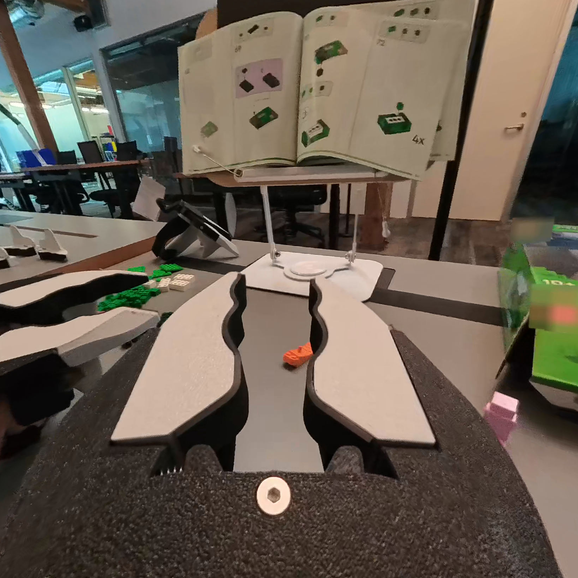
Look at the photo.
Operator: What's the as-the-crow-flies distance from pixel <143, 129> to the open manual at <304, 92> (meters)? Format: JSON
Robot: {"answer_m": 5.89}
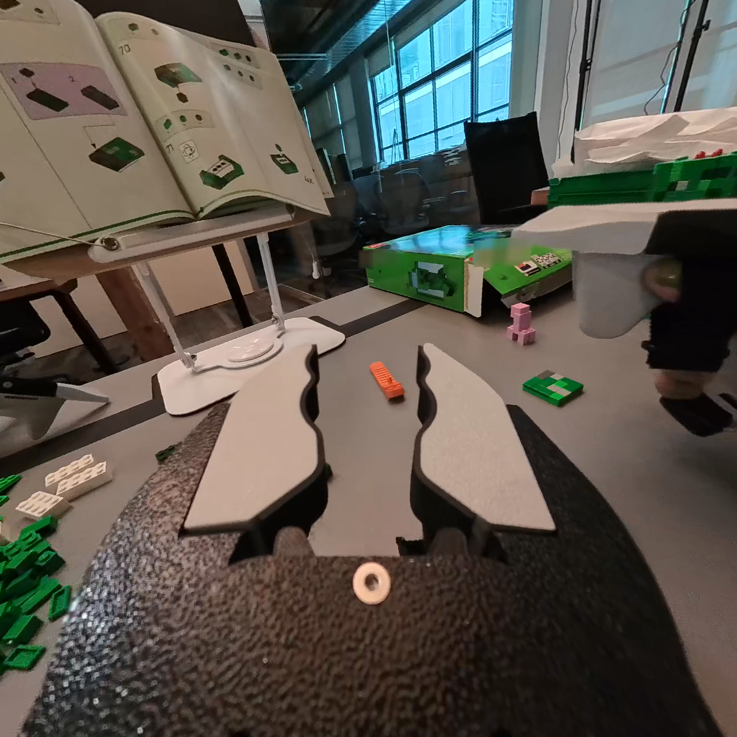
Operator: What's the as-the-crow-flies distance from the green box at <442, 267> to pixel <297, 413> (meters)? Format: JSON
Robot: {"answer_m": 0.39}
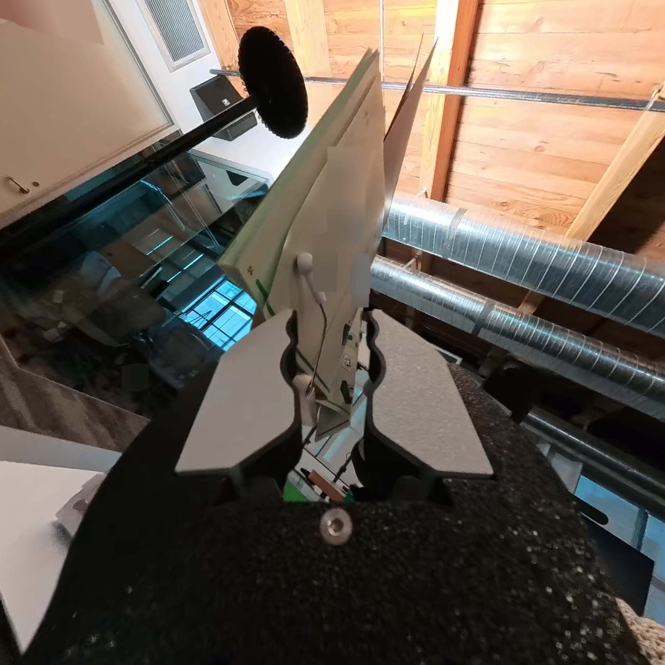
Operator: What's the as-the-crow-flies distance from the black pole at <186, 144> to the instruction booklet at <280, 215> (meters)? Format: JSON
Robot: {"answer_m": 1.35}
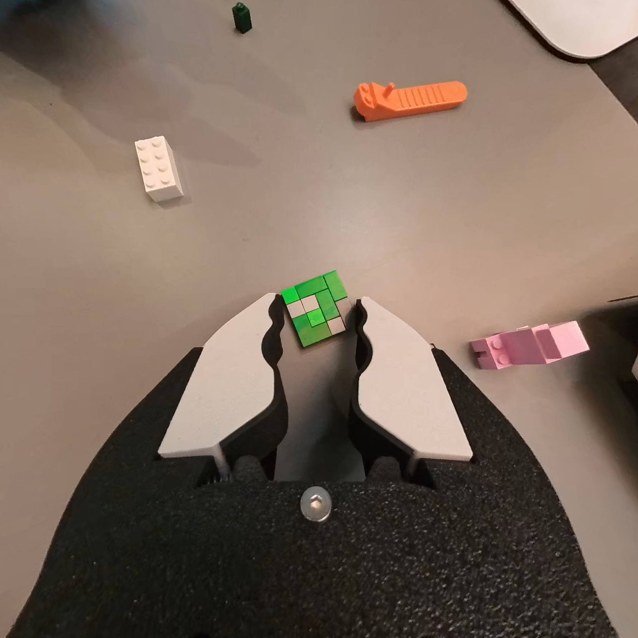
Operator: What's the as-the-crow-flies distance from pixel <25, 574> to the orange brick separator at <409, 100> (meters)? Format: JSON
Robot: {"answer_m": 0.31}
